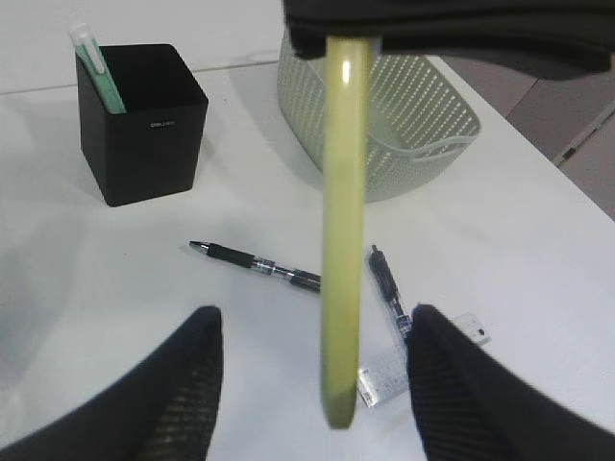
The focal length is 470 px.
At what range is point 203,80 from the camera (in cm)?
51.7

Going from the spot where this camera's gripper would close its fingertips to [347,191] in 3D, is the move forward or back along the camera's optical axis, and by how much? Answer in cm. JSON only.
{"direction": "back", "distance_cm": 2.2}

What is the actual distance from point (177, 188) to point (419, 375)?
33.3 cm

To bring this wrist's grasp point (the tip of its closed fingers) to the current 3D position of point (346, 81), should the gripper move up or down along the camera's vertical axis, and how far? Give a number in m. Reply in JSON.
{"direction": "up", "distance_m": 0.059}

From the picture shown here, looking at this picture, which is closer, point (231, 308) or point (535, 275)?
point (231, 308)

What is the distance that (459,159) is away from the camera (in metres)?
0.569

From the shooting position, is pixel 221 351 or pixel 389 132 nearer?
pixel 221 351

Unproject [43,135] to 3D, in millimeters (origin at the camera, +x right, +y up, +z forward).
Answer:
(-226, 68, 409)

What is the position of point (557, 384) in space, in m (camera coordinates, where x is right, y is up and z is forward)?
(0.214, -0.146, 0.409)

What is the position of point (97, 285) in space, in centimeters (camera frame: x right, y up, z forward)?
(-15.1, -5.1, 34.1)

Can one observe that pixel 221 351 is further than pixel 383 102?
No

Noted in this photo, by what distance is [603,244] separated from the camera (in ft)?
1.810

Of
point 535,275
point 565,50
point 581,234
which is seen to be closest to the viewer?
point 565,50

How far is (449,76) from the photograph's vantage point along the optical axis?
69.6 centimetres

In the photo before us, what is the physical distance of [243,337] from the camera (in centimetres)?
35.0

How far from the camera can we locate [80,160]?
1.324 feet

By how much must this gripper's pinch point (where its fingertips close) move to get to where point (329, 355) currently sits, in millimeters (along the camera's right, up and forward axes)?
(2, 1, -17)

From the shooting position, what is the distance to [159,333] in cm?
33.3

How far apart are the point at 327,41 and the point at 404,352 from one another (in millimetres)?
326

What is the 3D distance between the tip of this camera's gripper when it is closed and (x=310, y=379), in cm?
24.1

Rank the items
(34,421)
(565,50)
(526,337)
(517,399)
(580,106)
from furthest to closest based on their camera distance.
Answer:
(580,106) → (526,337) → (34,421) → (565,50) → (517,399)

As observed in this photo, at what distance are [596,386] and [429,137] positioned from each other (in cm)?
28.6

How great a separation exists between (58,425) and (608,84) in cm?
171.8

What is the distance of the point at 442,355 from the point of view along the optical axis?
0.093 metres

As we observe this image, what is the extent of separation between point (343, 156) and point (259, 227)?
0.324m

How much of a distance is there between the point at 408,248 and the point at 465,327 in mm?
88

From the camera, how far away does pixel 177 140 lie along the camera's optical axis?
36.0cm
